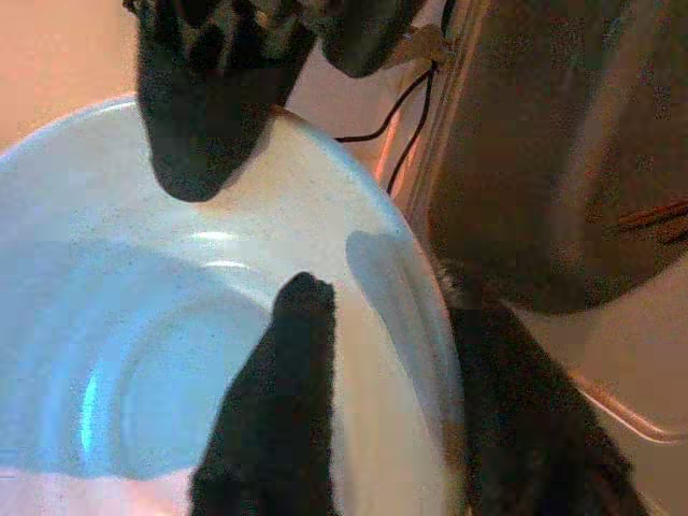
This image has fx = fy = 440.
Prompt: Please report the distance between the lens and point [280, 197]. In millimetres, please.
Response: 122 mm

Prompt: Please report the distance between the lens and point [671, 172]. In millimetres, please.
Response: 383 mm

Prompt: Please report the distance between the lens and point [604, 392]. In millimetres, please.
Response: 172 mm

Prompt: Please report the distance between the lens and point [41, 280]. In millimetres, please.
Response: 145 mm

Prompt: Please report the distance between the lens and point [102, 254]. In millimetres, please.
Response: 148 mm

